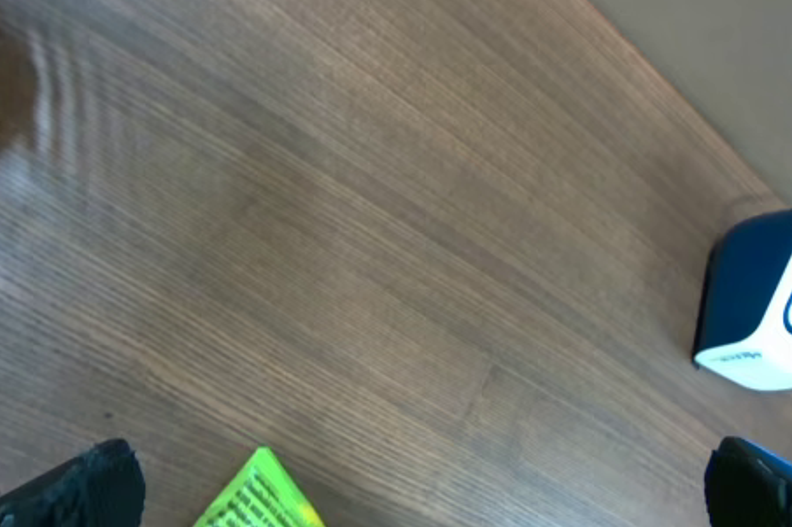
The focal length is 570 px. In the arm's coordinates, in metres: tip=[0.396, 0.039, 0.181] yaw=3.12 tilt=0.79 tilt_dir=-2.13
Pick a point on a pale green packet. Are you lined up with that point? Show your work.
Pale green packet: at (260, 510)
Spot straight below the gripper: (232, 414)
Offset right in the image: about 0.008 m
Offset up in the image: about -0.037 m
Image right, in the arm's axes = (cos(yaw), sin(yaw)) = (cos(3.12), sin(3.12)) = (-1.000, 0.022)
Image up, in the arm's axes = (-sin(yaw), cos(yaw)) = (-0.022, -1.000)
Move = offset right * image right + offset up * image up = 0.008 * (-1.000, 0.022) + (-0.037) * (-0.022, -1.000) = (-0.007, 0.037) m
Goal = tip + move = (0.396, 0.039) + (-0.007, 0.037) = (0.389, 0.076) m
Length of the move = sqrt((-0.007)^2 + 0.037^2) = 0.038 m
Lined up (within 0.02 m)? 0.038 >= 0.02, so no
